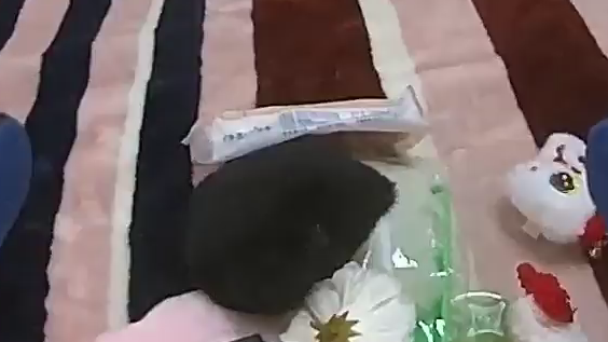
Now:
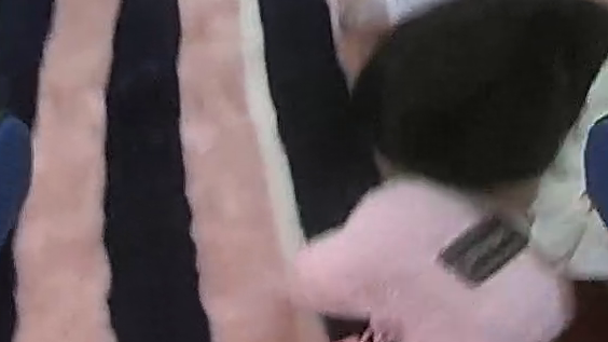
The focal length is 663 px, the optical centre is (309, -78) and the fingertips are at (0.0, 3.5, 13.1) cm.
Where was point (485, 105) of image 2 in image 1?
[247, 251]
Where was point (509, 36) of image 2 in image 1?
[276, 200]
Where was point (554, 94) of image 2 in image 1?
[311, 252]
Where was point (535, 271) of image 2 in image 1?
out of view
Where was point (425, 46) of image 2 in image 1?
[223, 191]
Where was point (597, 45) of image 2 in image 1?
[360, 216]
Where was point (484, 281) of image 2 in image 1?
out of view
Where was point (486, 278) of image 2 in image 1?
out of view
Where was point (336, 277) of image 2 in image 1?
out of view
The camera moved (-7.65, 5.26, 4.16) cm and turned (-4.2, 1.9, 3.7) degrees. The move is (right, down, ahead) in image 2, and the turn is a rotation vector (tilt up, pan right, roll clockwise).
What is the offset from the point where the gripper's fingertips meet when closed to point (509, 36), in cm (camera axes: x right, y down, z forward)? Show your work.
Same point in image 1: (276, 200)
Lens distortion: large, but it has little effect on this depth
Corrected for the turn = (276, 200) rotated by (4.2, -1.9, -3.7) degrees = (271, 147)
Shift in x = 271 - 509 = -238 px
Pixels from centre = 271 - 309 = -38 px
Depth = (focal length * move right - pixels from centre * move ahead) / shift = (663 * (-7.65) - (-38) * 4.16) / (-238) = (-5071.95 - (-158.08)) / (-238) = -4913.87 / (-238) = 20.6 cm
Right of the camera: about 6.5 cm
Down from the camera: about 3.7 cm
From the fingertips = (right, down, depth) - fingertips = (6.5, 3.7, 20.6) - (0.0, 3.5, 13.1) = (6.5, 0.2, 7.5) cm
Between the fingers? no
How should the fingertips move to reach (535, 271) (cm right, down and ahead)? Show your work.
Same point in image 1: out of view, so can't triangulate
Depth: about 16.5 cm
Right of the camera: about 6.6 cm
Down from the camera: about 10.1 cm
From the fingertips = (right, down, depth) - fingertips = (6.6, 10.1, 16.5) - (0.0, 3.5, 13.1) = (6.6, 6.6, 3.4) cm
Between the fingers? no
